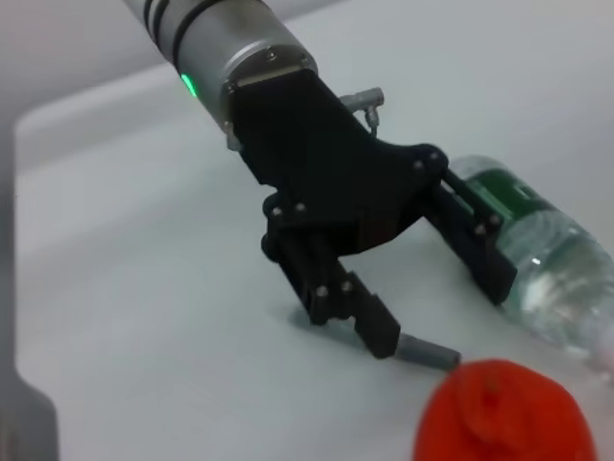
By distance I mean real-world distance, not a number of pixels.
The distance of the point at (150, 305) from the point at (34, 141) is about 311 mm.
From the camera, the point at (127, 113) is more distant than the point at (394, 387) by 352 mm.
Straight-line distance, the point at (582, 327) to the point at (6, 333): 791 mm.
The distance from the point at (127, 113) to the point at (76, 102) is 76 mm.
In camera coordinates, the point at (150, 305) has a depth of 569 mm.
